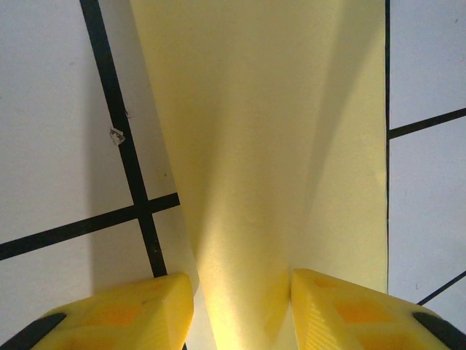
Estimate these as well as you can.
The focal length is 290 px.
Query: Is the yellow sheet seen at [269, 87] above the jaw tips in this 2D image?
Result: Yes.
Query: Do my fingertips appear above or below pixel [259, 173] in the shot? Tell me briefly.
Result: The fingertips appear below pixel [259, 173] in the shot.
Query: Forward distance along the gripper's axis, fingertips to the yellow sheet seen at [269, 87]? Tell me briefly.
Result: 0.021 m in the pointing direction.
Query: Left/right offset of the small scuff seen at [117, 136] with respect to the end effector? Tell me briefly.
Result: Probably 0.031 m left.
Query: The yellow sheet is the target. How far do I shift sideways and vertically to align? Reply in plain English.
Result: Needs 0.010 m right and 0.058 m up to point at the yellow sheet.
